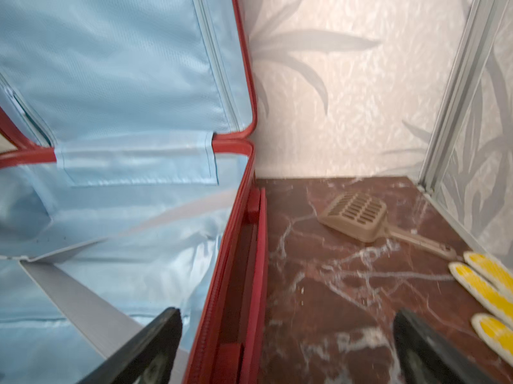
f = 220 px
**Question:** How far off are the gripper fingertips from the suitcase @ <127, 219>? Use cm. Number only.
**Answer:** 37.5

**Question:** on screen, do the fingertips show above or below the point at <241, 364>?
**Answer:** above

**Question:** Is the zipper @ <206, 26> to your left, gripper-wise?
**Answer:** yes

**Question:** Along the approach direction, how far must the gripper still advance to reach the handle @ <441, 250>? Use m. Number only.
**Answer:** 0.178

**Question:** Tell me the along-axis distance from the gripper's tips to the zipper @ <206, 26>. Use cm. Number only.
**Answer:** 27.1

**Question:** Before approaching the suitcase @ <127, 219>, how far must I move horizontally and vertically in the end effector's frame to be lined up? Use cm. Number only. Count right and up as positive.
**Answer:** [-26.7, -10.9]

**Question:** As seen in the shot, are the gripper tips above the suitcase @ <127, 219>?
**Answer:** no

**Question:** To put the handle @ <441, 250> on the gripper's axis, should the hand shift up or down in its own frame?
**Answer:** down

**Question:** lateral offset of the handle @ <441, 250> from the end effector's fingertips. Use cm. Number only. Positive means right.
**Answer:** 21.7

